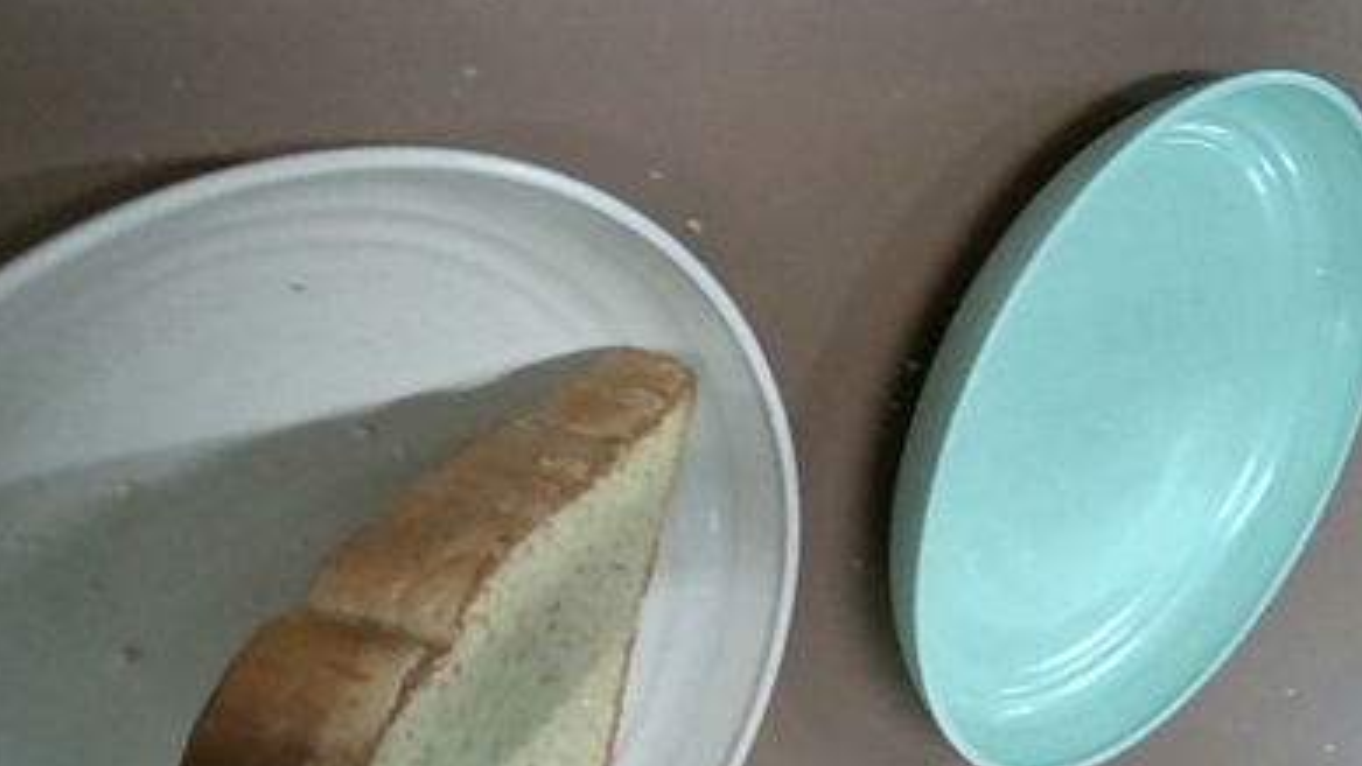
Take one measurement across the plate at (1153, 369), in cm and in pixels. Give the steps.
True size ≈ 19.6 cm
Edge pixels: (966, 758), (1308, 76)
Size in the image = sqrt((1308 - 966)^2 + (758 - 76)^2) = 763 px
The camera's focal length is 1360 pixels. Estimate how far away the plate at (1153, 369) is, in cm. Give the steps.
Depth = focal length * true size / size in the image = 1360 * 19.6 / 763 = 34.9 cm
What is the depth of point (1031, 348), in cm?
34.5
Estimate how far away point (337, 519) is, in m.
0.240
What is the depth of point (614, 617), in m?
0.238
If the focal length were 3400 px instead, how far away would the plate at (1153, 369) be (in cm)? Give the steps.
Depth = focal length * true size / size in the image = 3400 * 19.6 / 763 = 87.3 cm
